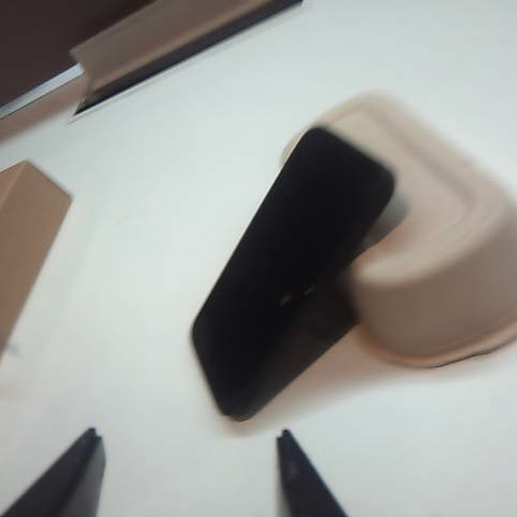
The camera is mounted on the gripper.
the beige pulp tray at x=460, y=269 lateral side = right
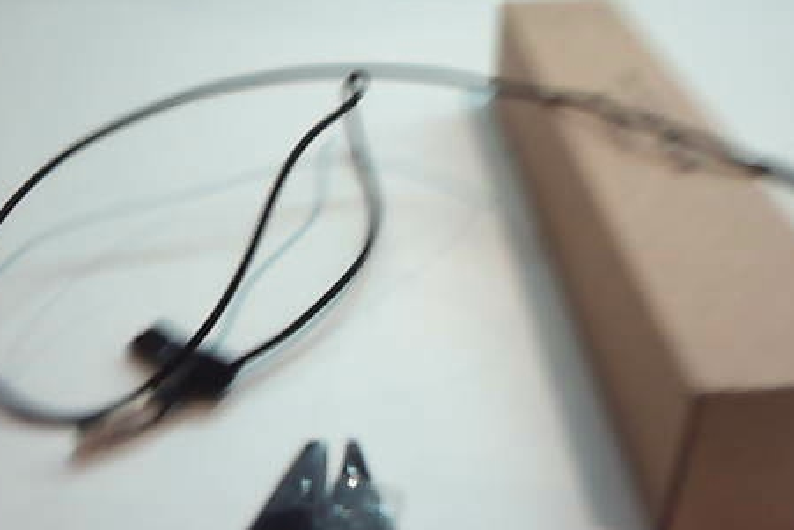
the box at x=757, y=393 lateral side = right
